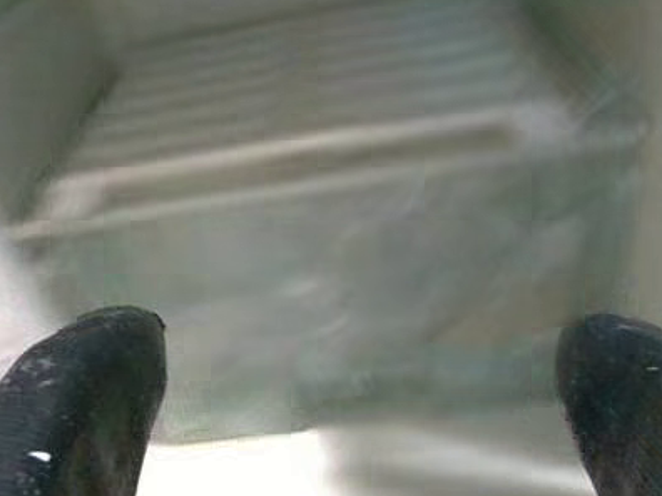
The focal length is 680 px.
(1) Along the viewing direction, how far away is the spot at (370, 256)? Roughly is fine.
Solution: Around 0.45 meters.
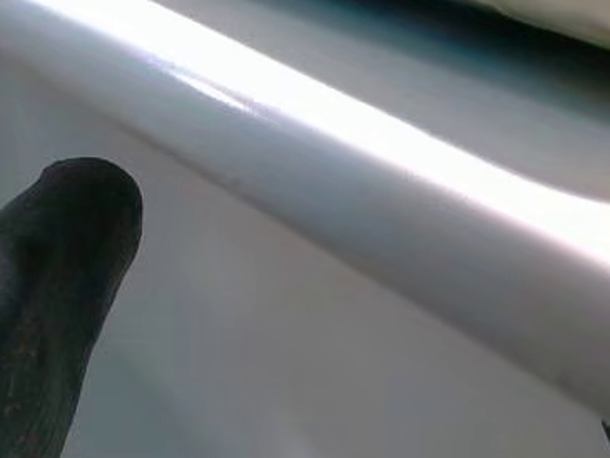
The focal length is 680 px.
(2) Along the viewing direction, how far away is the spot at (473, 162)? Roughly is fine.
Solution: Around 0.08 meters.
